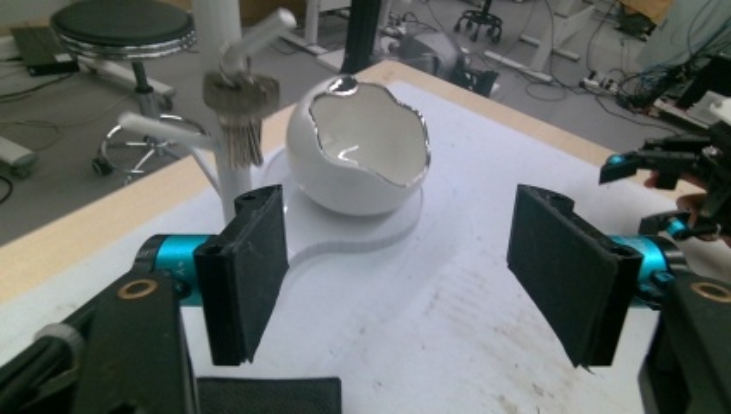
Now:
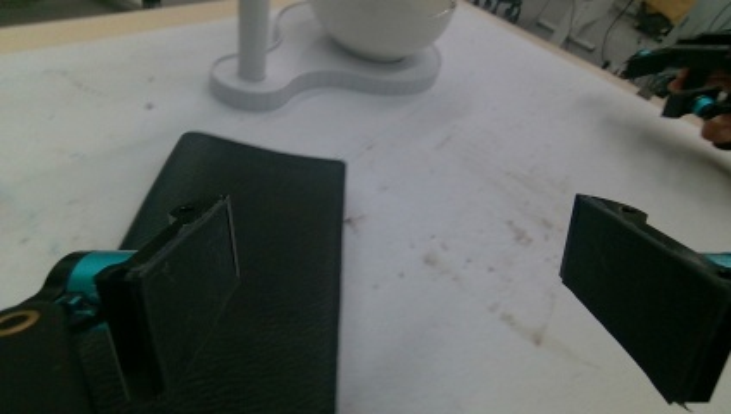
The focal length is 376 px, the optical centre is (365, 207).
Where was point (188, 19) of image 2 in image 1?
[181, 186]
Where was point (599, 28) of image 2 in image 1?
[582, 36]
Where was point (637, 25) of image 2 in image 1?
[618, 26]
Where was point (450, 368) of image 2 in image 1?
out of view
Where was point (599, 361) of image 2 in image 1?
out of view
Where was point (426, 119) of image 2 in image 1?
[414, 274]
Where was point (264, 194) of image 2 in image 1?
out of view
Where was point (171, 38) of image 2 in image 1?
[167, 228]
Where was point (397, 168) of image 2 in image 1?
[389, 352]
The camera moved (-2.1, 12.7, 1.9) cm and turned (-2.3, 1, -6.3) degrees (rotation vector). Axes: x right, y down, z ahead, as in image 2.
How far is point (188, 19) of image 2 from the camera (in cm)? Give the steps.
In image 1: (181, 186)
Lens distortion: small
With the camera's turn undone = (181, 186) rotated by (2.3, -1, 6.3) degrees = (176, 150)
Parallax in y = 150 - 19 = 131 px
Pixels from centre = 150 - 207 = -57 px
Depth = (focal length * move down - pixels from centre * move ahead) / parallax = (376 * 12.7 - (-57) * 1.9) / 131 = (4775.2 - (-108.3)) / 131 = 4883.5 / 131 = 37.3 cm
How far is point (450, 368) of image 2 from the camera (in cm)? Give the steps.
In image 1: out of view, so can't triangulate
Estimated depth ~ 17.4 cm
